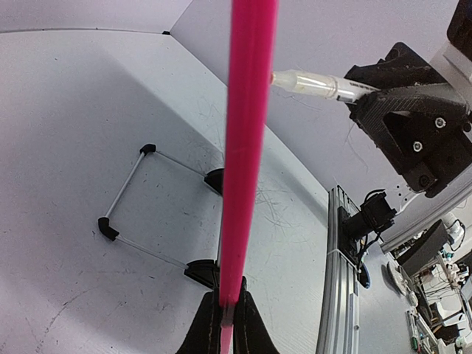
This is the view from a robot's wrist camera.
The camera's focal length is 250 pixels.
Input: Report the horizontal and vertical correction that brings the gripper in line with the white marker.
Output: You'd go 3.8cm right and 7.9cm up.
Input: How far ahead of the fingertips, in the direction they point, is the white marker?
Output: The white marker is 3.1cm ahead.
